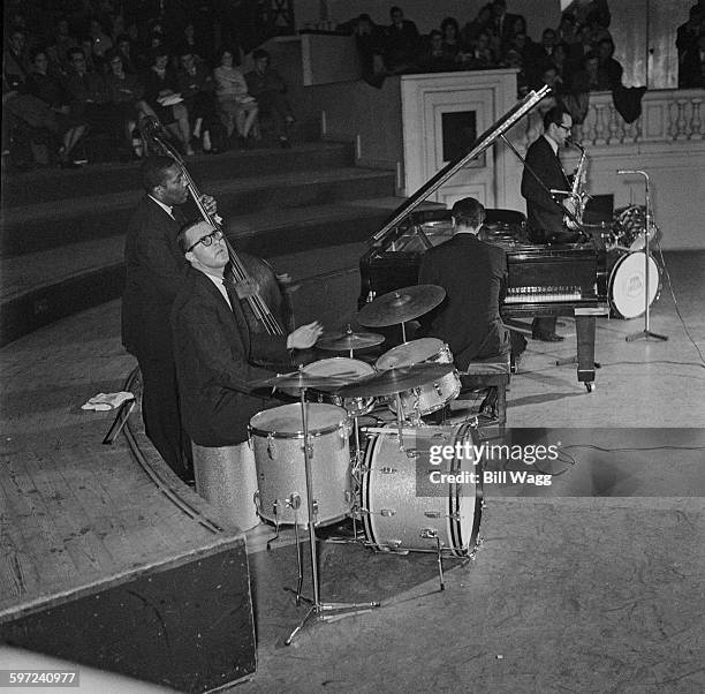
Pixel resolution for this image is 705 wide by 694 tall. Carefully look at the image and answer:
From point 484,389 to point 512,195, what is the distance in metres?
5.73

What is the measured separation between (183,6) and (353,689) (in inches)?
370

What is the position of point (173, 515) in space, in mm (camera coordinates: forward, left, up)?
(3840, 643, -606)

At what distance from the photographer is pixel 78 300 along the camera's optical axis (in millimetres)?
7109

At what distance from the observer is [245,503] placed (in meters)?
4.76

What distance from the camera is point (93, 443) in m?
4.66

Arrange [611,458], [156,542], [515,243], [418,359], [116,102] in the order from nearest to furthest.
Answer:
[156,542], [418,359], [611,458], [515,243], [116,102]

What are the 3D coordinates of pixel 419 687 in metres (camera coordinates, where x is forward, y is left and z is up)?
(3.61, -0.23, -1.15)

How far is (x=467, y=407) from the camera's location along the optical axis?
650cm

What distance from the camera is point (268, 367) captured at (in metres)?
5.04

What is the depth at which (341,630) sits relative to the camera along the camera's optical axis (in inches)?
158

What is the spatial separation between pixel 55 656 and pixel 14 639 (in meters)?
0.15

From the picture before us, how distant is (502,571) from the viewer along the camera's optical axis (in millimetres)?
4434

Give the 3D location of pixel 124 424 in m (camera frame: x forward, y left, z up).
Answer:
(4.84, 1.03, -0.35)

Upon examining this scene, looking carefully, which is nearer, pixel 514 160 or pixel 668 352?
pixel 668 352

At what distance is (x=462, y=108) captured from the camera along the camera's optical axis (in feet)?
37.0

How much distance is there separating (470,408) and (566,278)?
3.23 feet

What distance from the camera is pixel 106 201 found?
8.78 m

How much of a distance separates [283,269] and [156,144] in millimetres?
2728

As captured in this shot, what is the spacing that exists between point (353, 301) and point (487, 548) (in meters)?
3.64

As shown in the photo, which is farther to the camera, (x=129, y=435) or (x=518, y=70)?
(x=518, y=70)

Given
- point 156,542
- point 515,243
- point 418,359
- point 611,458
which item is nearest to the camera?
point 156,542
